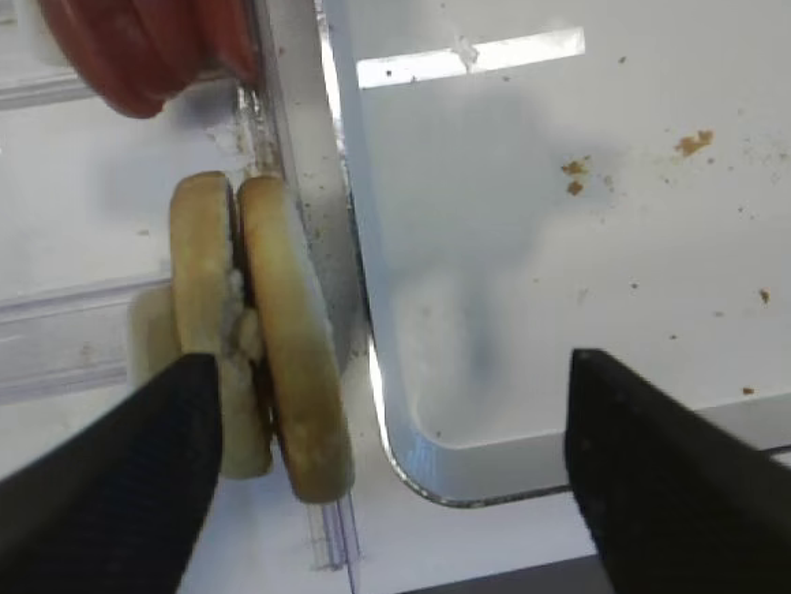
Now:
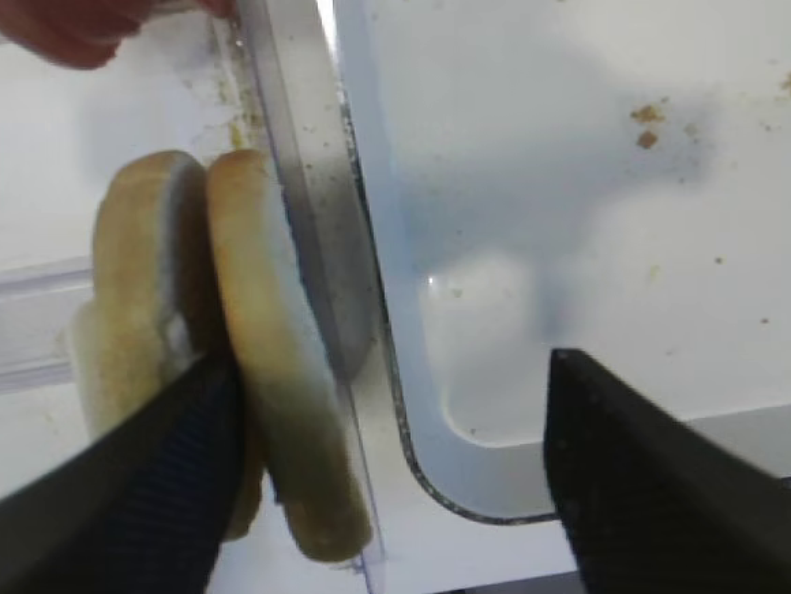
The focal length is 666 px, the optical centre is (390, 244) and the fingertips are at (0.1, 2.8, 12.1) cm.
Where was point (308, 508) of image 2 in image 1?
[308, 428]
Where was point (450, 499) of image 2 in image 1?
[420, 484]
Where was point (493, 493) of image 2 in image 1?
[456, 483]
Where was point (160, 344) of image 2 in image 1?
[225, 286]
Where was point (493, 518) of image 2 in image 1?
[455, 501]
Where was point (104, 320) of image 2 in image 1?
[182, 271]
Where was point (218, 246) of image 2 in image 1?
[250, 230]
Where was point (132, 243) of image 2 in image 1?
[203, 219]
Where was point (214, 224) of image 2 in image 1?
[247, 218]
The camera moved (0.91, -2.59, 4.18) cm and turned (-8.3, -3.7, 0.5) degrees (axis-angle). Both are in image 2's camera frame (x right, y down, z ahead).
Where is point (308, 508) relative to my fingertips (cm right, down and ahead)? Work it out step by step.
Match in image 1: (308, 428)
Lens distortion: small
Corrected for the turn = (308, 428) rotated by (8.3, 3.7, -0.5) degrees = (354, 327)
Parallax in y = 327 - 508 = -181 px
Pixels from centre = 327 - 244 = 83 px
Depth = (focal length × move down - pixels from centre × move ahead) / parallax = (666 × (-2.59) - 83 × 4.18) / (-181) = (-1724.94 - 346.94) / (-181) = -2071.88 / (-181) = 11.4 cm
Right of the camera = (x - centre x) × depth / focal length = (308 - 390) × 11.4 / 666 = -1.4 cm
Down from the camera = (y - centre y) × depth / focal length = (508 - 244) × 11.4 / 666 = 4.5 cm
Offset = (right, down, depth) - fingertips = (-1.4, 4.5, 11.4) - (0.1, 2.8, 12.1) = (-1.5, 1.7, -0.7) cm
Is that point where the fingertips would close? maybe
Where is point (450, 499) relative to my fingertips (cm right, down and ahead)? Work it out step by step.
Match in image 1: (420, 484)
Lens distortion: small
Corrected for the turn = (420, 484) rotated by (8.3, 3.7, -0.5) degrees = (463, 380)
Parallax in y = 380 - 499 = -119 px
Pixels from centre = 380 - 244 = 136 px
Depth = (focal length × move down - pixels from centre × move ahead) / parallax = (666 × (-2.59) - 136 × 4.18) / (-119) = (-1724.94 - 568.48) / (-119) = -2293.42 / (-119) = 19.3 cm
Right of the camera = (x - centre x) × depth / focal length = (450 - 390) × 19.3 / 666 = 1.7 cm
Down from the camera = (y - centre y) × depth / focal length = (499 - 244) × 19.3 / 666 = 7.4 cm
Offset = (right, down, depth) - fingertips = (1.7, 7.4, 19.3) - (0.1, 2.8, 12.1) = (1.6, 4.6, 7.2) cm
Is that point where the fingertips would close? no
